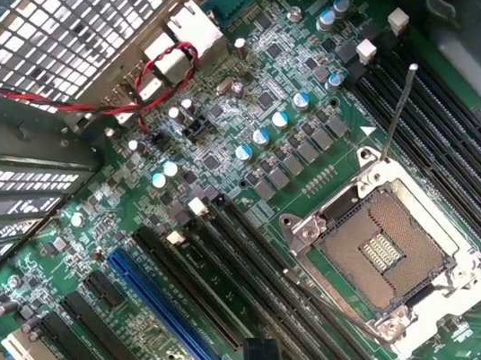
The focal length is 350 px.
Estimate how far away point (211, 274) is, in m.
0.202
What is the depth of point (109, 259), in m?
0.205
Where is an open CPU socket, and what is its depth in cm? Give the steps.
Location: (385, 247)
Edge pixels: (351, 286), (439, 207)
Size in the image = √((439 − 351)² + (286 − 207)²) = 118 px
True size ≈ 6.4 cm
Depth = focal length × true size ÷ size in the image = 350 × 6.4 ÷ 118 = 19.0 cm
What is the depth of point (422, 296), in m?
0.196
